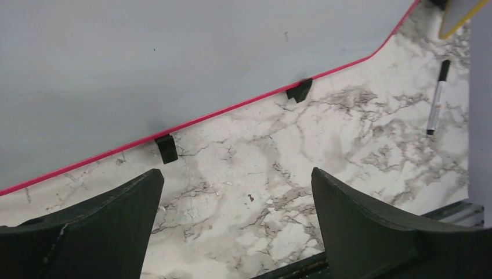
If the robot turns its camera a little to the left, does the yellow board at <458, 17> move toward the middle of the view?
No.
If you covered the left half of this photo with your hand, would most of the whiteboard at <120, 68> still be visible?
No.
